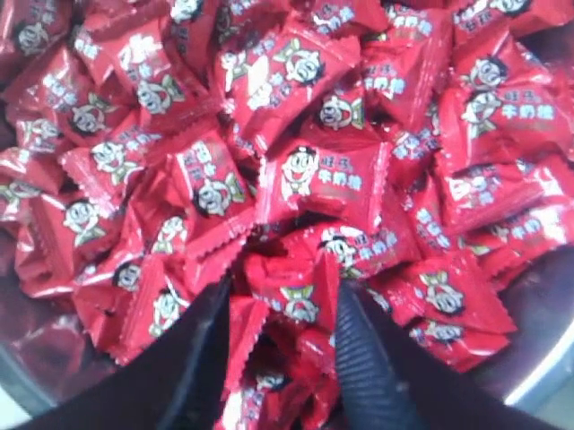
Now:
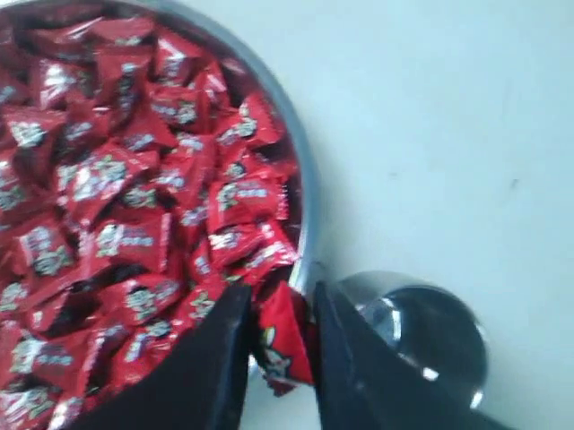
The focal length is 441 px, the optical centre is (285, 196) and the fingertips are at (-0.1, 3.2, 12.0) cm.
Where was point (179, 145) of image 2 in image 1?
[395, 27]
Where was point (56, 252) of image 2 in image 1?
[225, 182]
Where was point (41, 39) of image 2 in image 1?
out of view
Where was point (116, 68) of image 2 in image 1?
out of view
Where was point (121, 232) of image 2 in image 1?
[317, 163]
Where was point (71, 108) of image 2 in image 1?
out of view
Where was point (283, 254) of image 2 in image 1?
out of view
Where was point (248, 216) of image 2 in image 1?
[513, 151]
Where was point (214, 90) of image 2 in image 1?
out of view
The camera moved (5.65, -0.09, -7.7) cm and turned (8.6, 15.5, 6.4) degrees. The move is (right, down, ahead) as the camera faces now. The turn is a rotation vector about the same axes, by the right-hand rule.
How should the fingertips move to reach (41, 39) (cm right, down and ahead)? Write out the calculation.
In image 1: out of view, so can't triangulate
Estimated depth ≈ 22.9 cm
Right of the camera ≈ -12.5 cm
Down from the camera ≈ -8.1 cm
Offset = (right, down, depth) - fingertips = (-12.5, -8.1, 22.9) - (-0.1, 3.2, 12.0) = (-12.4, -11.3, 10.9) cm
Between the fingers? no
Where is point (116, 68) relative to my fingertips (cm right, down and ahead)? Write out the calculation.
In image 1: out of view, so can't triangulate
Estimated depth ≈ 23.3 cm
Right of the camera = (x - centre x) × depth / focal length = (116 - 285) × 23.3 / 441 = -8.9 cm
Down from the camera = (y - centre y) × depth / focal length = (68 - 196) × 23.3 / 441 = -6.8 cm
Offset = (right, down, depth) - fingertips = (-8.9, -6.8, 23.3) - (-0.1, 3.2, 12.0) = (-8.8, -10.0, 11.3) cm
Between the fingers? no
